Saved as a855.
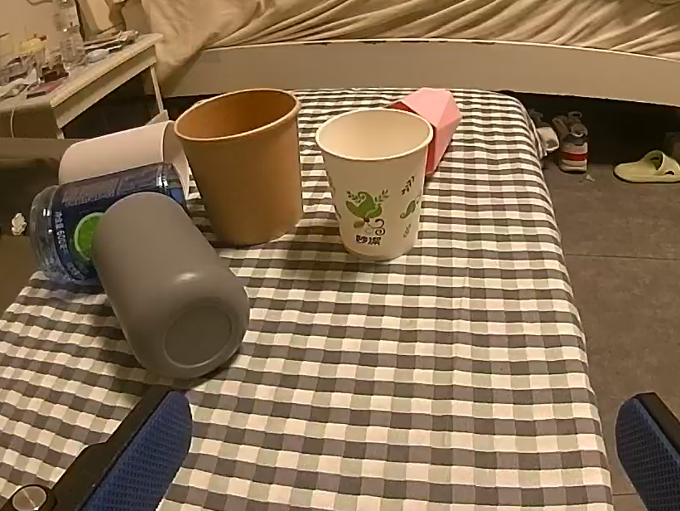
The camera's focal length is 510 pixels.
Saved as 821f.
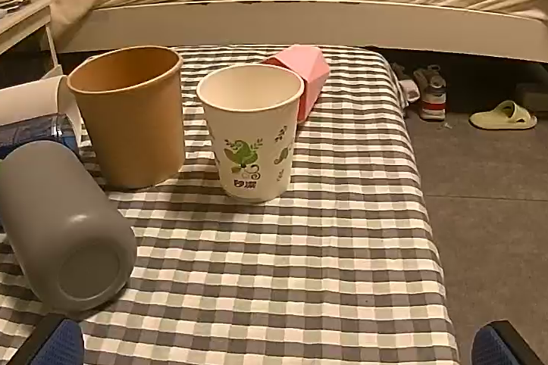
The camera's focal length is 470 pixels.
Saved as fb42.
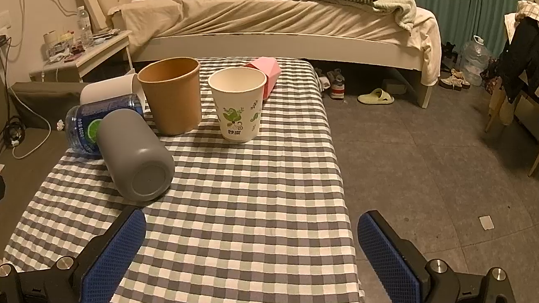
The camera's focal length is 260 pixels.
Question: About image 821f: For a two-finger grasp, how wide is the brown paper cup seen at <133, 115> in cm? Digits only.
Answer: 7.4

